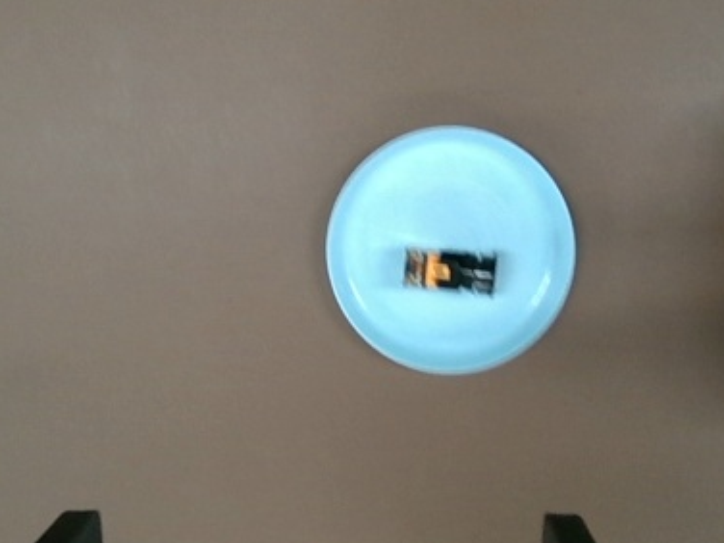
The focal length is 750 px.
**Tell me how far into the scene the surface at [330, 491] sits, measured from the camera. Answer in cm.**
about 61 centimetres

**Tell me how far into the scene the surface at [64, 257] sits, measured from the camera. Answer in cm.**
about 60 centimetres

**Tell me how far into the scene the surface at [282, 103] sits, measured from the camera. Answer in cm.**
about 57 centimetres

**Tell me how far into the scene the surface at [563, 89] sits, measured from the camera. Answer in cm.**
about 56 centimetres

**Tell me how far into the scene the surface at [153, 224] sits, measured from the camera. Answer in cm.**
about 59 centimetres

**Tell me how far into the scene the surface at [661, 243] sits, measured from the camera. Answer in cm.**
about 57 centimetres

